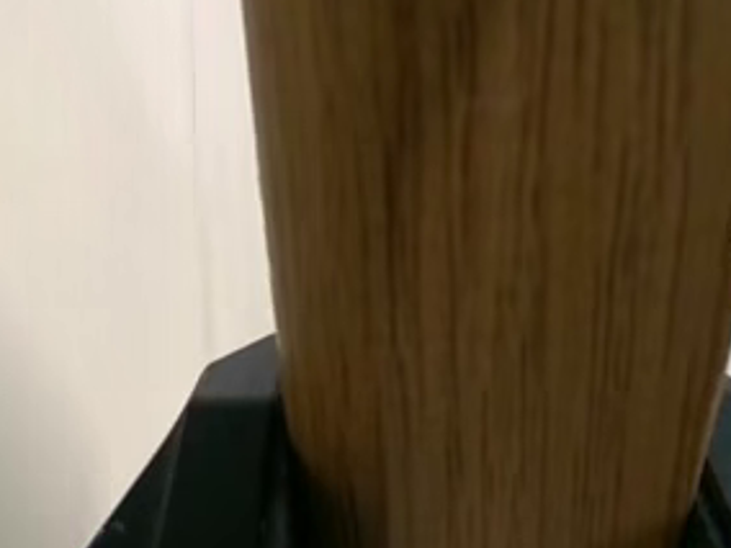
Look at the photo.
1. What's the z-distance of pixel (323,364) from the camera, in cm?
Pixel (323,364) sits about 6.4 cm away.
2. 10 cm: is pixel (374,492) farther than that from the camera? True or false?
false
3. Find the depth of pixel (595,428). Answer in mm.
Somewhere near 62 mm.
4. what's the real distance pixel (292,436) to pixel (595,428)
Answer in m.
About 0.022 m apart.
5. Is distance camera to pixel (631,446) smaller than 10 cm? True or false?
true
